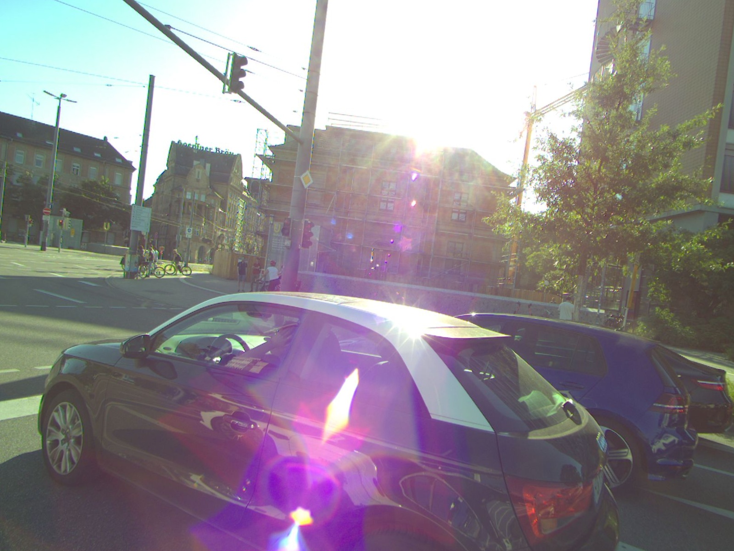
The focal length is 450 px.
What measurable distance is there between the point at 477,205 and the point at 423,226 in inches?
191

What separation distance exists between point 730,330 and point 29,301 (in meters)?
28.1

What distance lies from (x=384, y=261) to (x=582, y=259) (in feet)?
88.5

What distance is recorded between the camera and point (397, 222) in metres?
37.5

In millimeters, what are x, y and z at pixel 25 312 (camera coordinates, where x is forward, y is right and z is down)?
(10050, -7460, 776)

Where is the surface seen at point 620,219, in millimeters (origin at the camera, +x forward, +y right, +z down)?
(9863, 5584, -1176)

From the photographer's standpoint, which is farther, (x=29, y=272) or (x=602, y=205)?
(x=29, y=272)

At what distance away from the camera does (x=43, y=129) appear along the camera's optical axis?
80202 millimetres

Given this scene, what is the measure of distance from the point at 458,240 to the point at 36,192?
2711 inches

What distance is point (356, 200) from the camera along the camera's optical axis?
3757 centimetres

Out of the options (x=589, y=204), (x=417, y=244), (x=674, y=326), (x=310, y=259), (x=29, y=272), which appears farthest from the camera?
(x=417, y=244)

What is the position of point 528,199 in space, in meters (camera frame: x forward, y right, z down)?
(9.88, 3.55, -1.58)

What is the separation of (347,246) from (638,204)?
29.6 m

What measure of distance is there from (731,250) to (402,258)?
21636 mm

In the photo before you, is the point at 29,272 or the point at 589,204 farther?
the point at 29,272

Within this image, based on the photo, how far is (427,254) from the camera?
36217 millimetres

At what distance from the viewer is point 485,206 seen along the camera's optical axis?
125ft

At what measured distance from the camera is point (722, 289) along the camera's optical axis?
21.9 m

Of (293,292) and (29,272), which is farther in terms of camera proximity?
(29,272)

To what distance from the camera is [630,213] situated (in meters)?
8.58

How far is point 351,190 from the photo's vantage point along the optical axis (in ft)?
126

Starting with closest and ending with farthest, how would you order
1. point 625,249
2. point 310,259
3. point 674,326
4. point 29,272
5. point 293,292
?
1. point 293,292
2. point 625,249
3. point 29,272
4. point 674,326
5. point 310,259

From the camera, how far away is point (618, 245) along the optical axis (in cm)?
848
